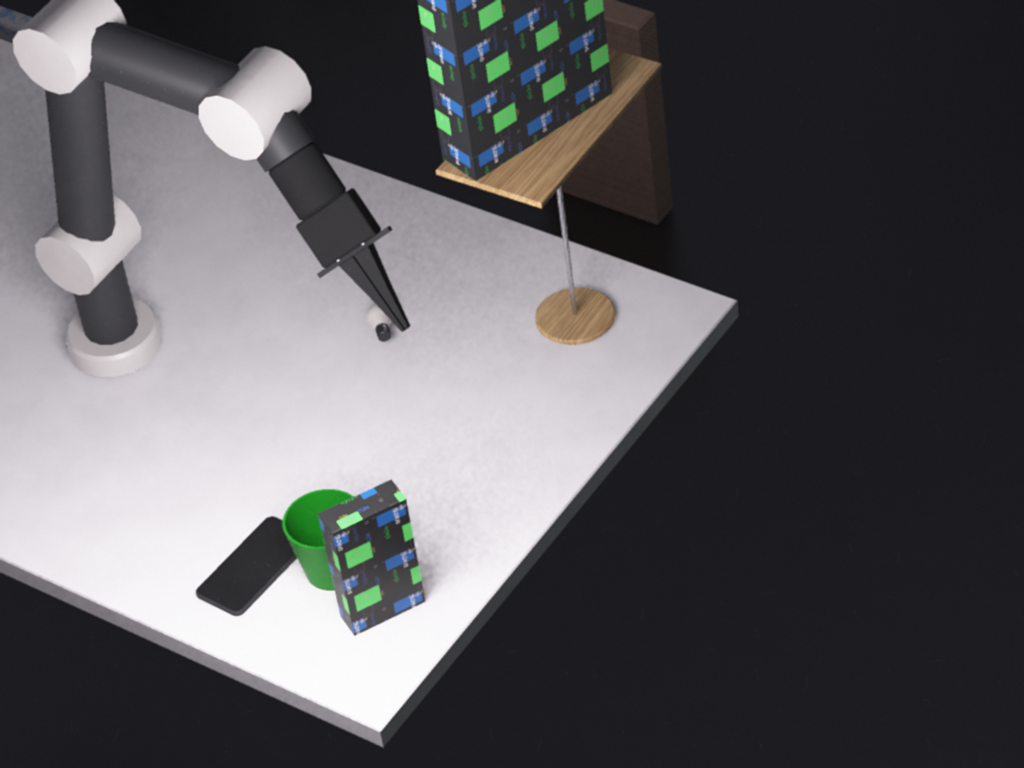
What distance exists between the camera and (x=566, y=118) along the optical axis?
3.553 meters

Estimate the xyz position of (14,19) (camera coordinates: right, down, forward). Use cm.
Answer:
(-81.4, -59.7, 512.2)

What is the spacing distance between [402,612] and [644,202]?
6.159 feet

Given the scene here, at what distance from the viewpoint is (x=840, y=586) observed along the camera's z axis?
4.639 metres

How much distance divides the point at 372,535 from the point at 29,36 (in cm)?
66.5

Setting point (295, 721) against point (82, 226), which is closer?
point (82, 226)

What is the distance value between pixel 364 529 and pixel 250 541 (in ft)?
0.818

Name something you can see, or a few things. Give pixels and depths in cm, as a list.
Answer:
- phone (249, 569): 353.9 cm
- box (372, 557): 339.8 cm

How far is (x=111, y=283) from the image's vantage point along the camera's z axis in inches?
147.00

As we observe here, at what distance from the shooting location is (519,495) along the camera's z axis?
358.9 centimetres

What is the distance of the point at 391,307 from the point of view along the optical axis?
11.418 ft

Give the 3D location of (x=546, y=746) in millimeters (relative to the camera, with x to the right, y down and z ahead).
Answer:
(49, 519, 4480)

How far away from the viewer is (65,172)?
3591 mm

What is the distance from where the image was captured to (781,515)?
475.4cm

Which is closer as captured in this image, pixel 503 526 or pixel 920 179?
pixel 503 526

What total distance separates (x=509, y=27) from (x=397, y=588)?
627 millimetres

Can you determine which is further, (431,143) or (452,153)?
(431,143)

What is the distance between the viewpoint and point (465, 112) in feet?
11.261
